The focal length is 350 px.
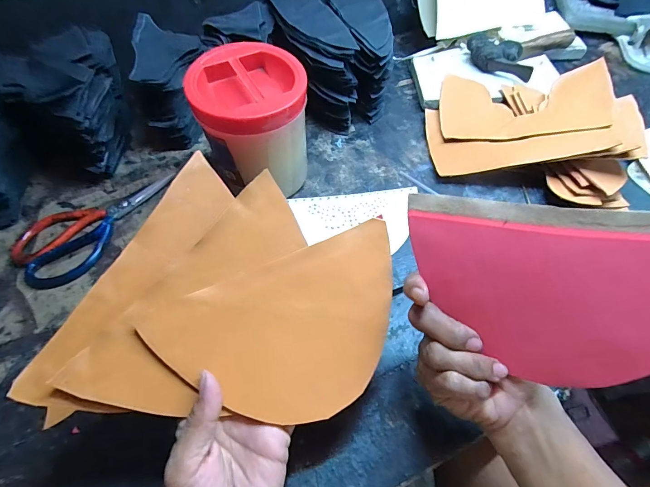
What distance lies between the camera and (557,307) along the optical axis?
215 millimetres

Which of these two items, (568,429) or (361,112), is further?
(361,112)

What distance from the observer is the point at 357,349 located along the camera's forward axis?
0.861ft

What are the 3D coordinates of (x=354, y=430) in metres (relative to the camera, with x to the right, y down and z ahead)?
(0.025, 0.157, 0.294)

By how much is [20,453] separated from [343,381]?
0.912 ft

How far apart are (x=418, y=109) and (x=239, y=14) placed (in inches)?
11.83

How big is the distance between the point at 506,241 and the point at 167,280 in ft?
0.73

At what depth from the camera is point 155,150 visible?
1.691 feet

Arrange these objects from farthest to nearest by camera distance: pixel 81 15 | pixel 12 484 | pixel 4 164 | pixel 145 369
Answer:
pixel 81 15
pixel 4 164
pixel 12 484
pixel 145 369

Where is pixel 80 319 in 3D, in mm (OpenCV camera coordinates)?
(-159, 50, 230)

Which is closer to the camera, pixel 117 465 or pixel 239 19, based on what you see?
pixel 117 465

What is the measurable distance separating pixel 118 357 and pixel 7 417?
0.17 m

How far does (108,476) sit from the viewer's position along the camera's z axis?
279 mm

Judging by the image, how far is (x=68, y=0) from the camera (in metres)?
0.50

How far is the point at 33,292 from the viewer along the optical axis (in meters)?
0.38

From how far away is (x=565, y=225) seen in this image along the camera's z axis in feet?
0.67

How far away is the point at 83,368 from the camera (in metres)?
0.23

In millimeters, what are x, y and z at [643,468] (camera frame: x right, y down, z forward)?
(804, 567, 877)

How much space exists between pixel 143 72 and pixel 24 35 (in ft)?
0.62

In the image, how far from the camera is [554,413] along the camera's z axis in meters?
0.24

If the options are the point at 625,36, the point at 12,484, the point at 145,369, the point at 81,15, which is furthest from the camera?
the point at 625,36

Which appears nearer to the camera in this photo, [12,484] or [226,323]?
[226,323]

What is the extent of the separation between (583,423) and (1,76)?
122.4 cm
